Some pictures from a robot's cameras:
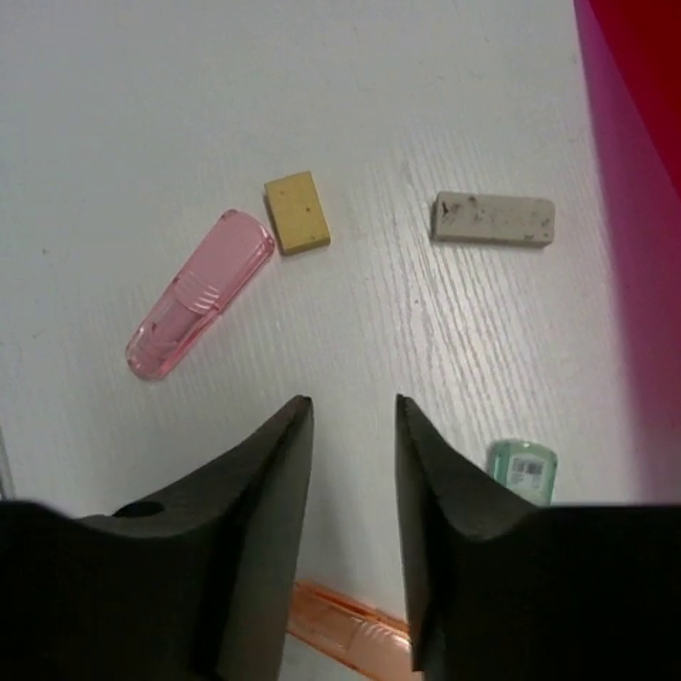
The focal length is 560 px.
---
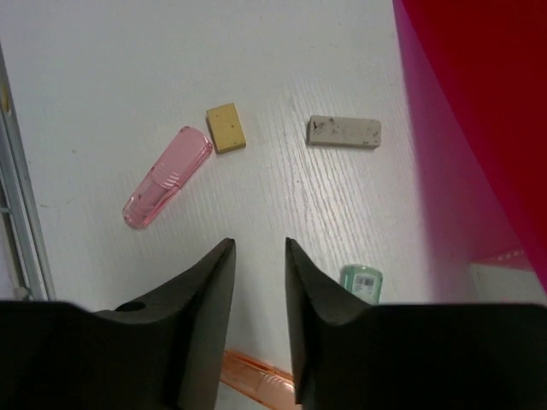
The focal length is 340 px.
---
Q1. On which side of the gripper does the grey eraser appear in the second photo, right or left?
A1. Right.

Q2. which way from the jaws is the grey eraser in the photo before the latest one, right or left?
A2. Right.

